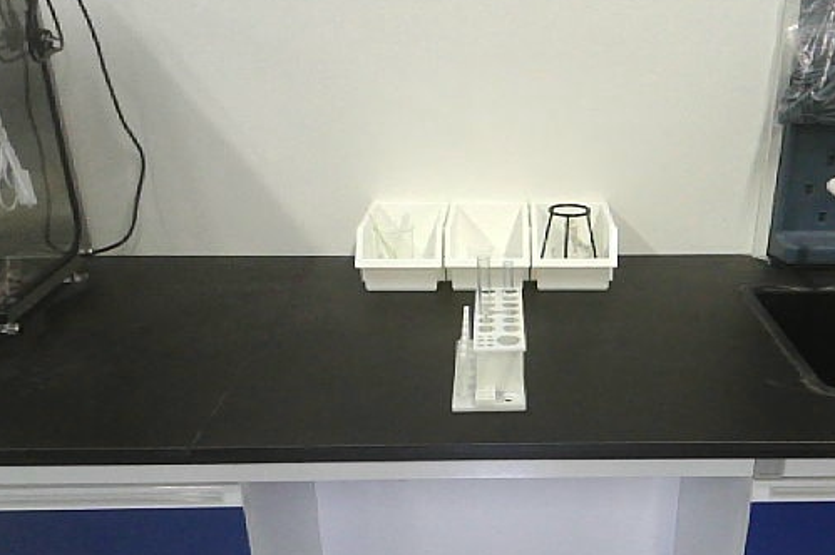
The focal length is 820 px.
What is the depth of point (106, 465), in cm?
105.7
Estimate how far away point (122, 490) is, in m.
1.081
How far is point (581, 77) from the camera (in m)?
1.552
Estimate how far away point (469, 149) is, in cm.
160.4
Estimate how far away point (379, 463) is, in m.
1.053
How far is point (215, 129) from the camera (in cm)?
161.0
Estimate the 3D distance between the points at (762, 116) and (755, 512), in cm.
85.0
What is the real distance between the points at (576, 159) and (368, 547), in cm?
84.7
